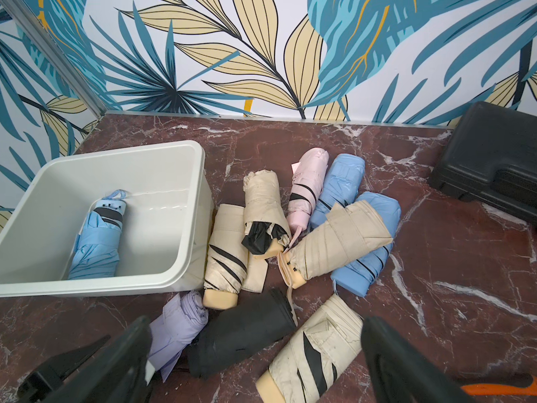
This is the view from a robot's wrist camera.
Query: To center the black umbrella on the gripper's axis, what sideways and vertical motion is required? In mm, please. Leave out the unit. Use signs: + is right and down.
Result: (-25, 205)
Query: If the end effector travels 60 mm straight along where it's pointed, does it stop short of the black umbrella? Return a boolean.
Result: True
